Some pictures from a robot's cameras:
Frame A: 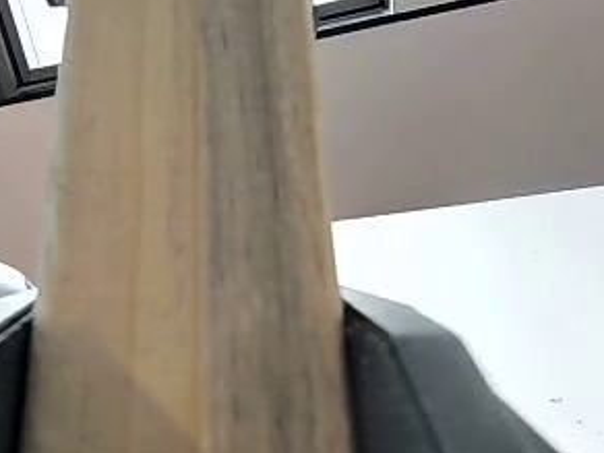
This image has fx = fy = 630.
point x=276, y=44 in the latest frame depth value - 4.0 inches.
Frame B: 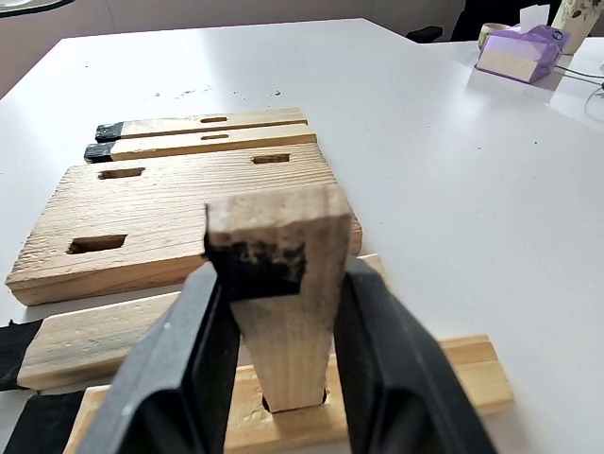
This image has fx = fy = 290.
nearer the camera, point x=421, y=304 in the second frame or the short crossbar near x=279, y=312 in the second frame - The short crossbar near x=279, y=312 in the second frame.
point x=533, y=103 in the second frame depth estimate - 14.6 inches.
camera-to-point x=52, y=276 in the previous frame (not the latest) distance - 3.3 inches.
